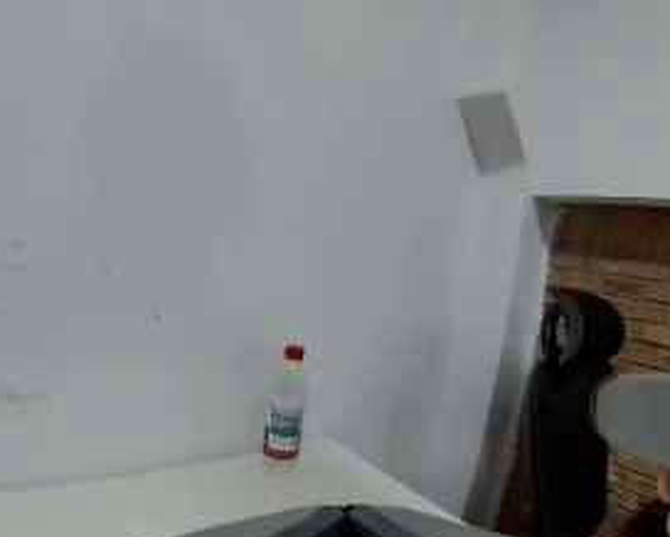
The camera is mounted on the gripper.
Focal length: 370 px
i need the depth for the spot at pixel (124, 346)
Report lengths in m. ~0.508 m
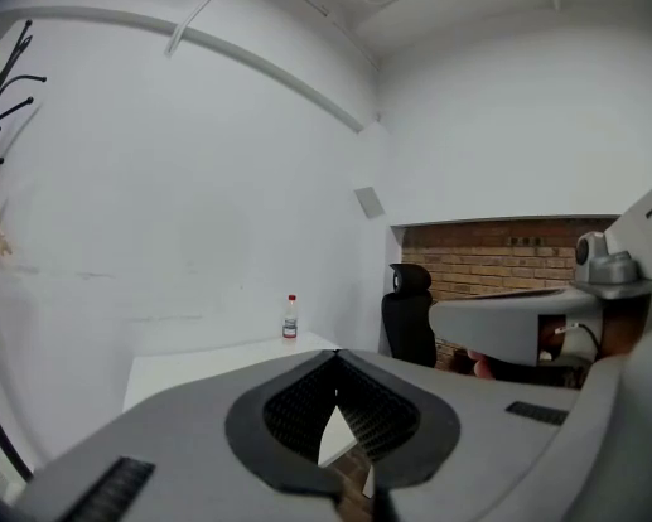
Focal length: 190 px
i need the depth for the spot at pixel (384, 98)
Report lengths in m. ~1.329 m
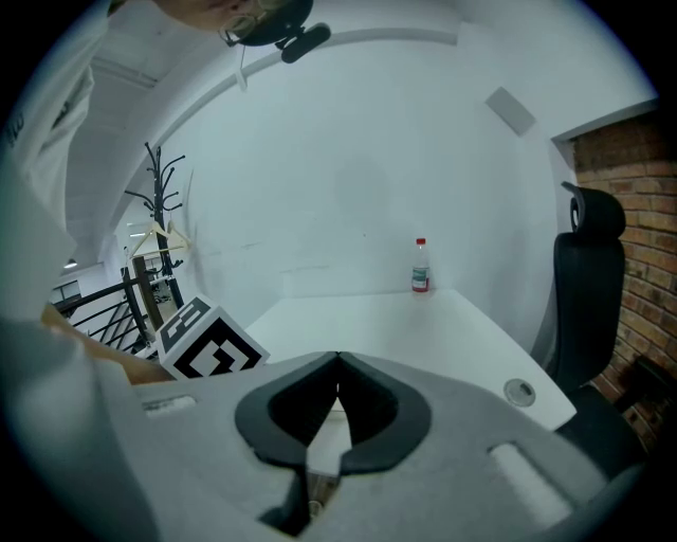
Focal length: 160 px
i need the depth for the spot at pixel (431, 278)
Report lengths in m. ~0.628 m
